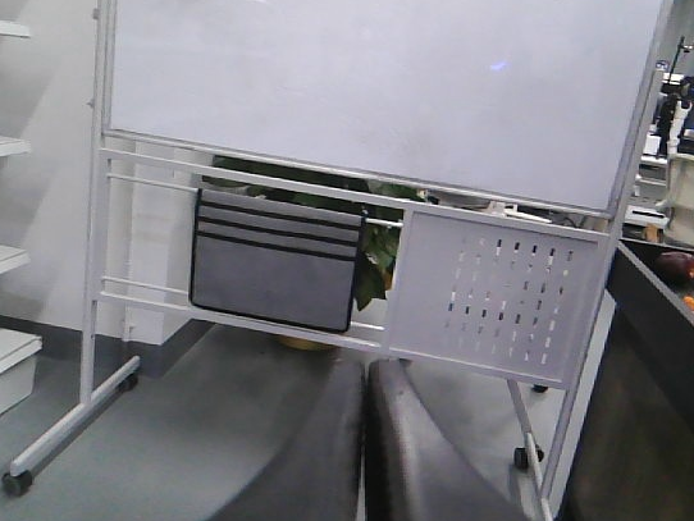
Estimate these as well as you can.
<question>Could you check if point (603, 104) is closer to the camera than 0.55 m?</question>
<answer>no</answer>
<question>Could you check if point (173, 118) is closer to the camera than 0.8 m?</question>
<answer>no</answer>
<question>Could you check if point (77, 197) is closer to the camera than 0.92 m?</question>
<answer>no</answer>
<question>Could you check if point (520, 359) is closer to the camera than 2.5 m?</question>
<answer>yes</answer>
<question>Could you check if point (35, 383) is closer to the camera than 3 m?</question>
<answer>yes</answer>
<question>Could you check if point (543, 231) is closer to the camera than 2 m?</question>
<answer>yes</answer>
